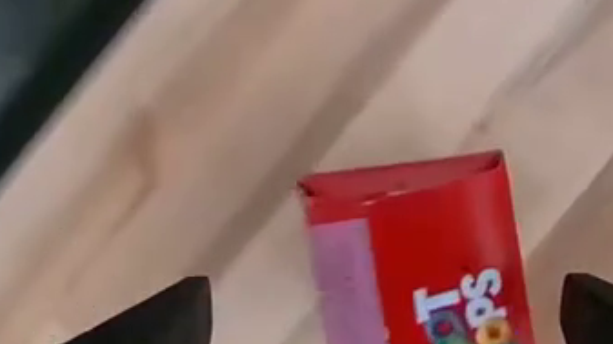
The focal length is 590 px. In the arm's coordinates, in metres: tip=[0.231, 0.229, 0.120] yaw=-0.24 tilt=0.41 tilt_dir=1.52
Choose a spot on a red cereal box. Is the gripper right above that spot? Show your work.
Red cereal box: at (432, 337)
Spot straight below the gripper: (395, 298)
Error right in the image: about 0.007 m
Error up in the image: about -0.007 m
Image right, in the arm's axes = (cos(yaw), sin(yaw)) = (cos(-0.24), sin(-0.24)) = (0.971, -0.238)
Image up, in the arm's axes = (-sin(yaw), cos(yaw)) = (0.238, 0.971)
Move = error right * image right + error up * image up = 0.007 * (0.971, -0.238) + (-0.007) * (0.238, 0.971) = (0.005, -0.008) m
New position = tip + move = (0.231, 0.229) + (0.005, -0.008) = (0.236, 0.221) m
Length of the move = sqrt(0.005^2 + (-0.008)^2) = 0.009 m
Lined up (within 0.02 m)? 0.009 < 0.02, so yes
